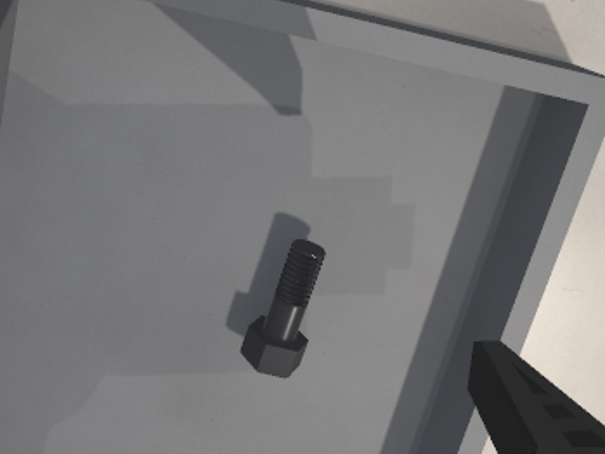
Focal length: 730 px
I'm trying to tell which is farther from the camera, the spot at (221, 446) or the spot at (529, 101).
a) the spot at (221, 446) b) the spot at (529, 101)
a
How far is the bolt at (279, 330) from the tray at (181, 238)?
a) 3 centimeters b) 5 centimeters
a
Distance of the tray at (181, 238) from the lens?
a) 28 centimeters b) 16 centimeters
b
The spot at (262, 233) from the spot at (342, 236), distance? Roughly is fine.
2 centimeters
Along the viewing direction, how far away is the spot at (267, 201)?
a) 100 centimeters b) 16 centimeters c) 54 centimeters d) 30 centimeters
b
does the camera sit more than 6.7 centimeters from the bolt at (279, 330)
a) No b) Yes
b
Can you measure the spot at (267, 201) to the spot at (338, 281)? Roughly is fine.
3 centimeters
